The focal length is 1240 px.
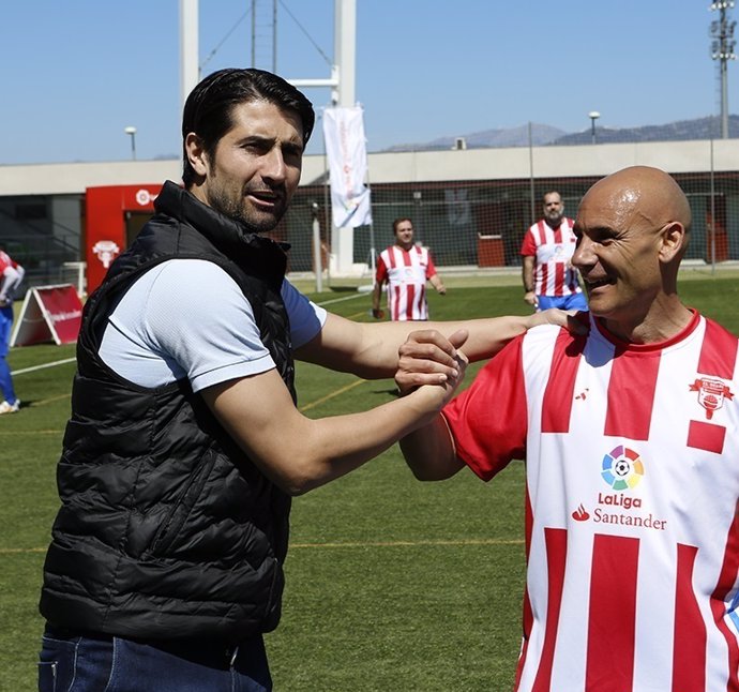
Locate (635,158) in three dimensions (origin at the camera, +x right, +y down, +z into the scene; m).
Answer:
(9.13, -6.44, 42.44)

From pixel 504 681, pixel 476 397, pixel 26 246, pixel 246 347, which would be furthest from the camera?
pixel 26 246

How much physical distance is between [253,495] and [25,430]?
10339mm

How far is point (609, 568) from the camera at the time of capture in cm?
275

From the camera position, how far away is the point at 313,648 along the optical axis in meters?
5.68

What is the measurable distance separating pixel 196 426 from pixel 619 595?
3.30 feet

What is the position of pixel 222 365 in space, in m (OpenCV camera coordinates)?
(-0.30, 0.04, 2.54)

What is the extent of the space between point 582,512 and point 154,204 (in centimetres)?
125

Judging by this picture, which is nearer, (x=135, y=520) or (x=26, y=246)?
(x=135, y=520)

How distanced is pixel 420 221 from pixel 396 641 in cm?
3990

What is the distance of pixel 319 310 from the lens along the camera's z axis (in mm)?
3420

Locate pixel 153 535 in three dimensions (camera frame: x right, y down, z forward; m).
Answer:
(-0.45, 0.40, 2.59)

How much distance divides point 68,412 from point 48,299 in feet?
31.9

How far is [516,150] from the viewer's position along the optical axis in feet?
144

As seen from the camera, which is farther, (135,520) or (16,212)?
(16,212)

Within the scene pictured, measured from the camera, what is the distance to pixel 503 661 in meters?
5.41

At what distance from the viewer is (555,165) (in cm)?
4303

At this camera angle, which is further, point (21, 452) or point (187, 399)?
point (21, 452)

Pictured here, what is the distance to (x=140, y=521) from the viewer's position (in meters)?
2.59

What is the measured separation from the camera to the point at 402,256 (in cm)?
1588

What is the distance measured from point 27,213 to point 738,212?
92.8 feet

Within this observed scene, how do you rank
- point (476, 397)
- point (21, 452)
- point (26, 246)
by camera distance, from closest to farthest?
1. point (476, 397)
2. point (21, 452)
3. point (26, 246)

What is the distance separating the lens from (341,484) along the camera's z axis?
9.23 metres
